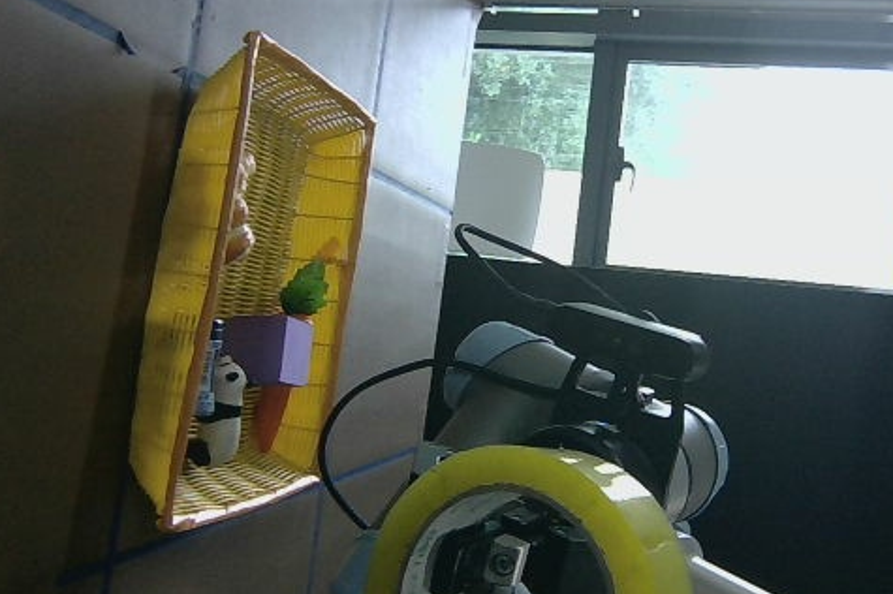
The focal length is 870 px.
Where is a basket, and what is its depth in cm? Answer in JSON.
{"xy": [266, 104], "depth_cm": 83.4}
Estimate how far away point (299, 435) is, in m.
0.910
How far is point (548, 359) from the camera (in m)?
0.632
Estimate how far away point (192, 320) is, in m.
0.667
